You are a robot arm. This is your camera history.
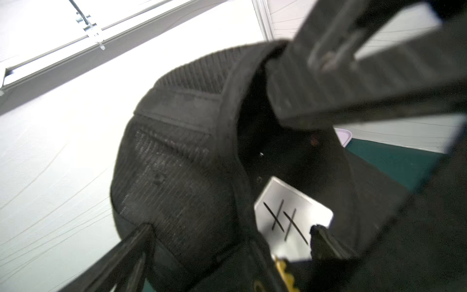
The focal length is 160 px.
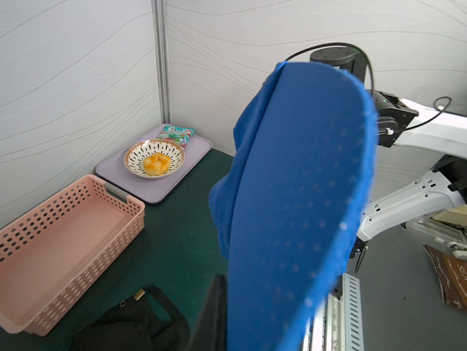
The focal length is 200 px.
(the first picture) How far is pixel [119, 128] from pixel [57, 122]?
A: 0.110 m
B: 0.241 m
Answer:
A
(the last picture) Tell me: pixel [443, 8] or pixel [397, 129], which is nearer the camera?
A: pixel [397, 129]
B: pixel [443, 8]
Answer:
A
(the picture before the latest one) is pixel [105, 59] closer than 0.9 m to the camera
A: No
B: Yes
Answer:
B
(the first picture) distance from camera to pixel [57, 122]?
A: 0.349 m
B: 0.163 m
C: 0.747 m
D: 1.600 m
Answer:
A
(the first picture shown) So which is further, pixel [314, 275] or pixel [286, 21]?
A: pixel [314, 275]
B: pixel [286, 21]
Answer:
B
